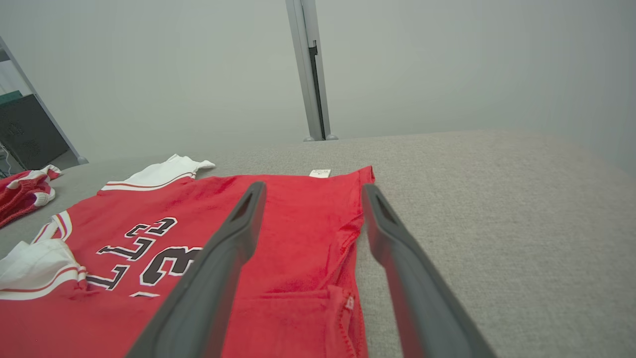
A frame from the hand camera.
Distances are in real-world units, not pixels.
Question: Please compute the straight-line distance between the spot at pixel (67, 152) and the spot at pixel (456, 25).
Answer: 2498 millimetres

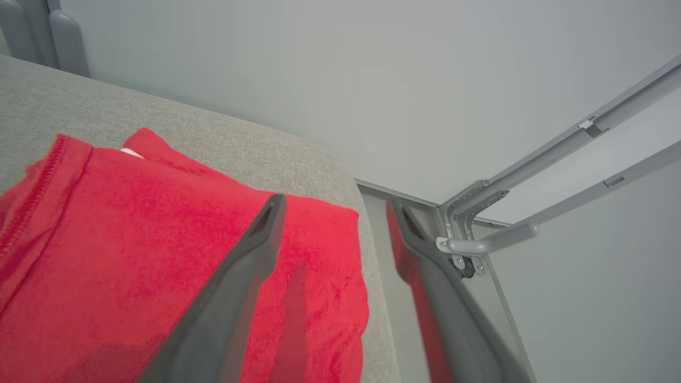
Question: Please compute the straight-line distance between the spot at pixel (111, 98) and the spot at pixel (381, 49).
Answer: 395 millimetres

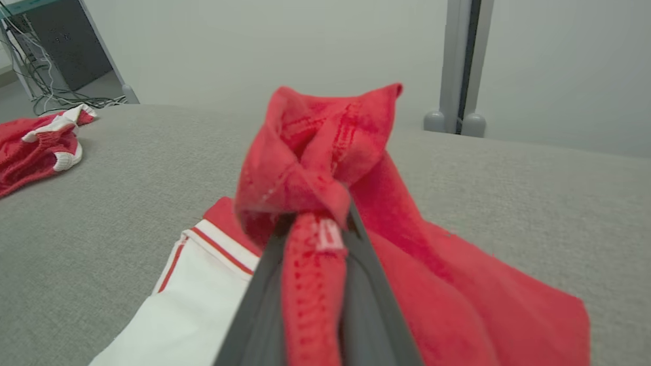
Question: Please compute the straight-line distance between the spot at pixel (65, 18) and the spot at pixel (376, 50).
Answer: 1968 millimetres

